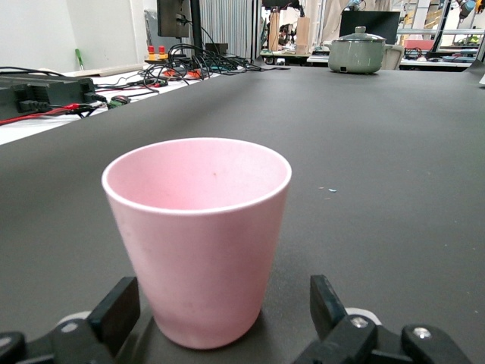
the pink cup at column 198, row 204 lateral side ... left
